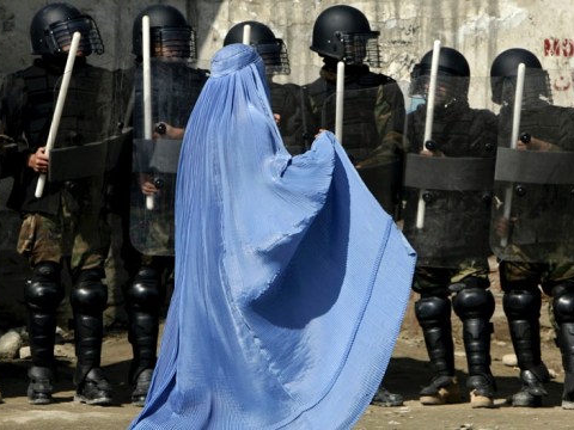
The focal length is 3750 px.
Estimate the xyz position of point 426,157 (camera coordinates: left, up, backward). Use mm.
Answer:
(-740, 308, -19940)

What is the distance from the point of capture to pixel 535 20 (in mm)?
25350

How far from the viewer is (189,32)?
67.3 feet

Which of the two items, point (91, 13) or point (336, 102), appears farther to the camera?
point (91, 13)

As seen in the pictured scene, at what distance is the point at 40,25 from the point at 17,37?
432 cm

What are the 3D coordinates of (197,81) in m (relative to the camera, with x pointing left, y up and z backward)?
(0.48, 0.71, -20.06)

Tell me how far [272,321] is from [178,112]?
15.9ft

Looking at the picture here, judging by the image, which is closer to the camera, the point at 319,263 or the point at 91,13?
the point at 319,263

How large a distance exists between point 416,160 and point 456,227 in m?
0.41

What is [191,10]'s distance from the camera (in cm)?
2598

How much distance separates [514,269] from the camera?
65.6 feet

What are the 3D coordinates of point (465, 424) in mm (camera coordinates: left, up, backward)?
(-892, -1047, -18738)

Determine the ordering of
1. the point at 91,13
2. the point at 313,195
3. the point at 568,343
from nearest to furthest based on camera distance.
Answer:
1. the point at 313,195
2. the point at 568,343
3. the point at 91,13

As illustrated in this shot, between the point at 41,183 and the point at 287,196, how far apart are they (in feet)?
15.5

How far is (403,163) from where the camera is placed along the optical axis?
2014cm

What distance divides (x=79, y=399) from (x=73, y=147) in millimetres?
1342

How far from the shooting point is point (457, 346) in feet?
80.5

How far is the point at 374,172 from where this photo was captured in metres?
20.1

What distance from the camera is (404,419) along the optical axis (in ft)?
63.0

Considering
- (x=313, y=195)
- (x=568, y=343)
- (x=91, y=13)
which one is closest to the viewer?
(x=313, y=195)

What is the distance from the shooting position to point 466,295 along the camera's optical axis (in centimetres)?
2007

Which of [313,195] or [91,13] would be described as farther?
[91,13]

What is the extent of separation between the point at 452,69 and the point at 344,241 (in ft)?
17.0
